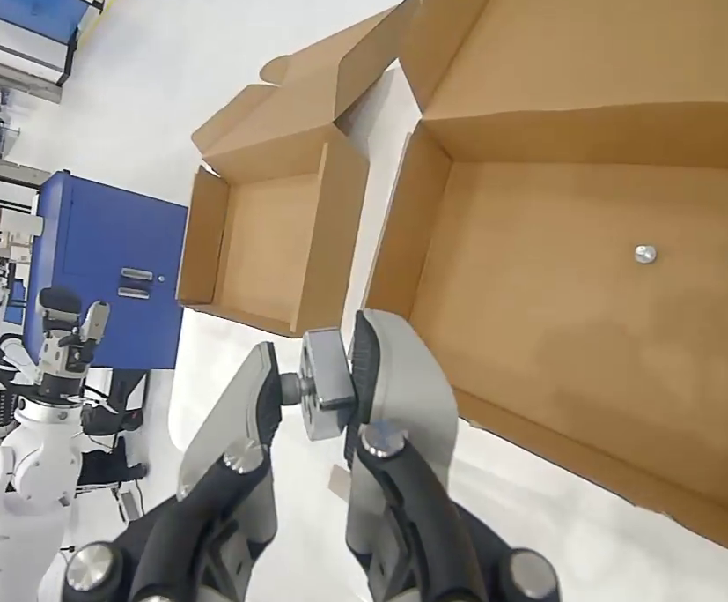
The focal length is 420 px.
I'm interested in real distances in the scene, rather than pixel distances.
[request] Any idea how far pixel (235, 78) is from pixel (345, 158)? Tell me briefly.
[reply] They're about 2083 mm apart.
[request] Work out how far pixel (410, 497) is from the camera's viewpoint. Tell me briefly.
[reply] It's 77 mm away.
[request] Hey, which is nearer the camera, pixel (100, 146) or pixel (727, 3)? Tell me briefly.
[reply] Pixel (727, 3) is nearer.
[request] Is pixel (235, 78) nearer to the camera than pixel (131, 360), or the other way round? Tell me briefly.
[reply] Pixel (131, 360) is nearer.
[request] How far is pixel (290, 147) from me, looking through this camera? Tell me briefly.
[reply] Pixel (290, 147) sits about 532 mm away.
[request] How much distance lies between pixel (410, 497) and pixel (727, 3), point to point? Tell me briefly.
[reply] My estimate is 363 mm.
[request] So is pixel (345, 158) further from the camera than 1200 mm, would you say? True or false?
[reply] false
